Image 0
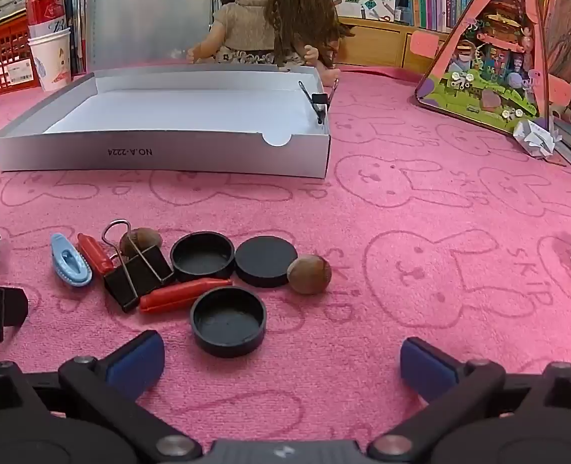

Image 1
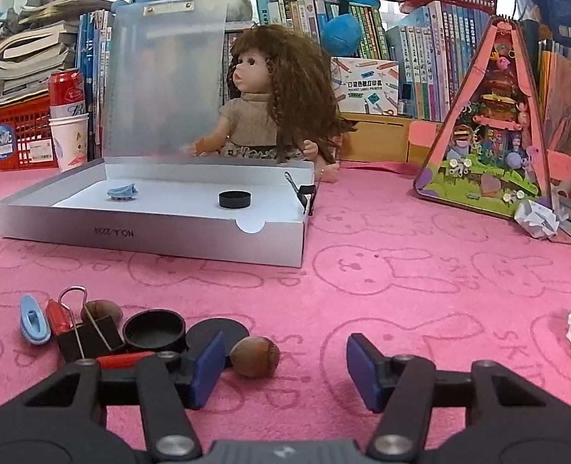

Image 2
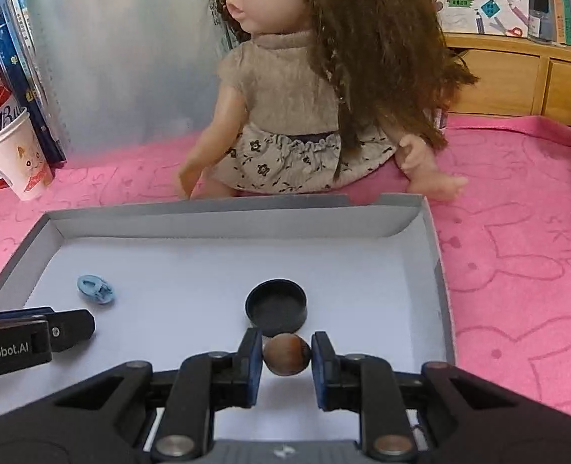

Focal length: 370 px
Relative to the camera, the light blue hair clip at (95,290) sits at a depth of 228 mm.
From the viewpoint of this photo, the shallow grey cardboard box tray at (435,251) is 185 mm away.
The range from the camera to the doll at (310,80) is 249 mm.
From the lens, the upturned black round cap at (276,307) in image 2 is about 204 mm away.
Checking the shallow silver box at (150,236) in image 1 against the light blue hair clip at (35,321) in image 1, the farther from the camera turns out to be the shallow silver box.
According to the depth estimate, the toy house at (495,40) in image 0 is 363 mm from the camera.
